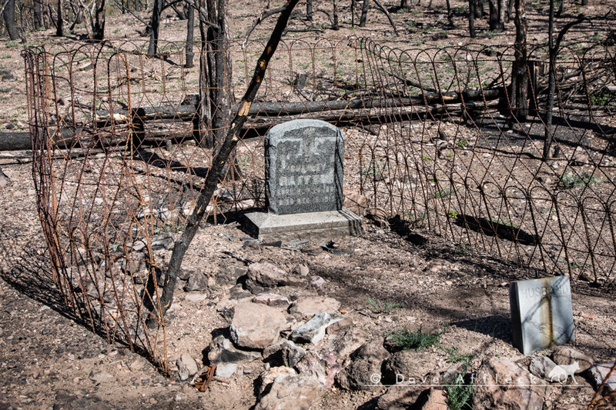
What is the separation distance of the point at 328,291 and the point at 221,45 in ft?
14.8

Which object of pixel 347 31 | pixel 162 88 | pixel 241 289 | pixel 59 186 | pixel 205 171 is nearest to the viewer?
pixel 241 289

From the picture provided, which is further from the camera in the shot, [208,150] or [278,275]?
[208,150]

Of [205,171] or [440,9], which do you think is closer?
[205,171]

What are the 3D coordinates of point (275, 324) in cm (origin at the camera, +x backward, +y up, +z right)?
(-411, -90, -25)

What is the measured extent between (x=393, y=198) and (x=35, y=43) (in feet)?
59.7

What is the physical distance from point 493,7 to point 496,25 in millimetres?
653

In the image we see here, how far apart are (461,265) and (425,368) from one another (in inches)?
89.6

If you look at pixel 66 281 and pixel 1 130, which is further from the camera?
pixel 1 130

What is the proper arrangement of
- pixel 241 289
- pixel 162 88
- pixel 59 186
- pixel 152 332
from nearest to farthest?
pixel 152 332, pixel 241 289, pixel 59 186, pixel 162 88

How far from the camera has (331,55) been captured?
1708 cm

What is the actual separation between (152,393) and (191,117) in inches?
252

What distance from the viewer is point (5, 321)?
4387 mm

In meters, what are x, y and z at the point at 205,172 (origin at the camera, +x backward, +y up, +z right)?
(-8.91, 0.53, -1.69)

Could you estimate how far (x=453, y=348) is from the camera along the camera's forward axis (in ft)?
11.9

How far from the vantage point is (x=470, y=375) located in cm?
326

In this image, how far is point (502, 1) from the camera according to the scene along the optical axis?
19438 mm

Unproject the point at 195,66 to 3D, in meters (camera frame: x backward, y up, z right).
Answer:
(-15.94, 4.07, -3.31)

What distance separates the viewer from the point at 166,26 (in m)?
24.3

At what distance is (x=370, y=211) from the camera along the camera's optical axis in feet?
23.4

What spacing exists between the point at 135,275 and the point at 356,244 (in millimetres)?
2474

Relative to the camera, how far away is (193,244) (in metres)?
5.93

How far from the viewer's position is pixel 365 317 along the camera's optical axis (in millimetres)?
4395
